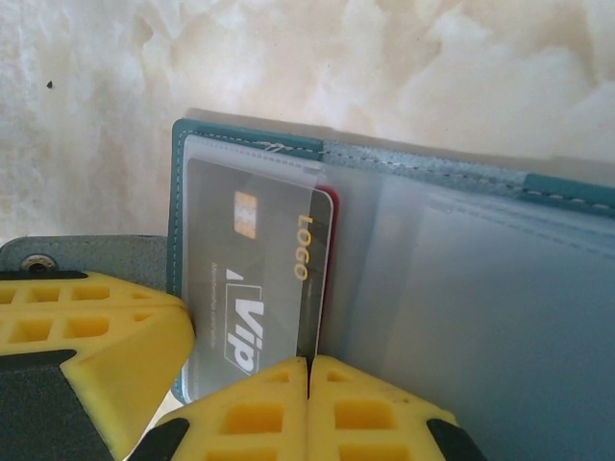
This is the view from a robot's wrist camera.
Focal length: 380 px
How far past the fingertips, in the pointing direction, is the credit card at (257, 239)? Roughly is fine. Tell me briefly.
Answer:
19 mm forward.
What planar move lines the claw up with the card holder at (471, 292), no forward motion? Roughly is fine. Answer in a sentence.
Answer:
Adjust 30 mm right and 32 mm up.
How should I move — left/right, up/down — so the gripper aims at the credit card at (257, 239)? Roughly is fine. Tell me briefly.
Answer:
Roughly 14 mm left and 29 mm up.
From where this photo was taken, how far away is the card holder at (471, 292)? Roughly is fine. Tell me briefly.
Answer:
Close to 71 mm.
